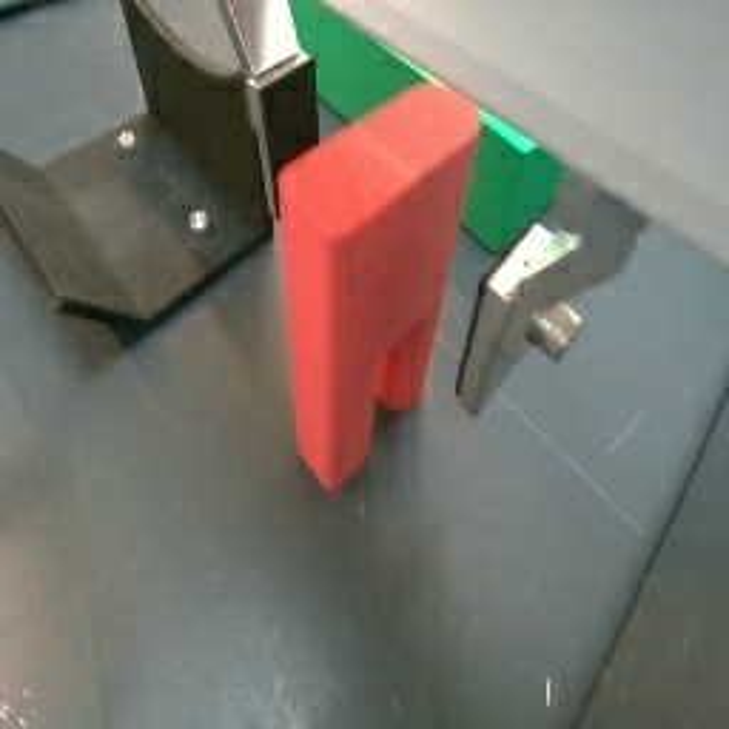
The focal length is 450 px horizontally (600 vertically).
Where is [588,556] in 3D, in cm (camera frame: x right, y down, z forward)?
(9.1, 5.7, 17.3)

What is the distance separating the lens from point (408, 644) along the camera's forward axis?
15.5 cm

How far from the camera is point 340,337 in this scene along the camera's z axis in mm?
123

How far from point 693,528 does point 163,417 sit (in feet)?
0.70

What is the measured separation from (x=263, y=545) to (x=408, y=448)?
66 millimetres

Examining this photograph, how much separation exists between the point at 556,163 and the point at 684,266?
8.9cm

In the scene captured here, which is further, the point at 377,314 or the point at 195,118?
the point at 195,118

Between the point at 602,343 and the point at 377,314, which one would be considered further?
the point at 602,343

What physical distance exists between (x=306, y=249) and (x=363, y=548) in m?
0.10

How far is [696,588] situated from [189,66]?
27.0 cm

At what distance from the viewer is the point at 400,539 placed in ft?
0.56

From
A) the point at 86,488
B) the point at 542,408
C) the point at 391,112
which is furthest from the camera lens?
the point at 542,408

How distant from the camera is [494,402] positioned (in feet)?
0.67

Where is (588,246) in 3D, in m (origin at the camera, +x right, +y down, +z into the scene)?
(0.049, -0.019, 0.093)

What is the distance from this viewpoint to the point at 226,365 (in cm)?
20.5

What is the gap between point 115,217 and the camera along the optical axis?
0.24m

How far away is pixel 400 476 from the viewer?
184 millimetres

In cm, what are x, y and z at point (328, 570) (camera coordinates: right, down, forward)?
(-1.0, 5.8, 16.5)

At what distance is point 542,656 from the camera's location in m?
0.15

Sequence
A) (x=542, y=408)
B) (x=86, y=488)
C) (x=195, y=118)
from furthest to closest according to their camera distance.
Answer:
(x=195, y=118) → (x=542, y=408) → (x=86, y=488)

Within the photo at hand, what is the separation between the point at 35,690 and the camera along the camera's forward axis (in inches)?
5.63

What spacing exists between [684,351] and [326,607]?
20.2cm

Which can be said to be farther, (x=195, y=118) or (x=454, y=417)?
(x=195, y=118)
